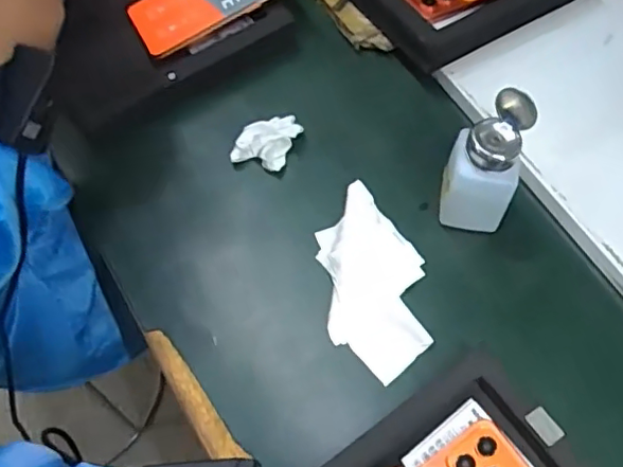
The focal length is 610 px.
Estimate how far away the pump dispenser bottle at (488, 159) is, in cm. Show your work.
Opposite edges: (515, 87), (461, 230)
Real size ≈ 12.1 cm
Apparent size = √((515 − 461)² + (230 − 87)²) = 153 px
Depth = focal length × real size / apparent size = 610 × 12.1 / 153 = 48.2 cm
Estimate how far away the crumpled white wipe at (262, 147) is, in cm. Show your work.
Opposite edges: (230, 159), (303, 127)
Real size ≈ 7.2 cm
Apparent size = √((303 − 230)² + (159 − 127)²) = 80 px
Depth = focal length × real size / apparent size = 610 × 7.2 / 80 = 54.9 cm
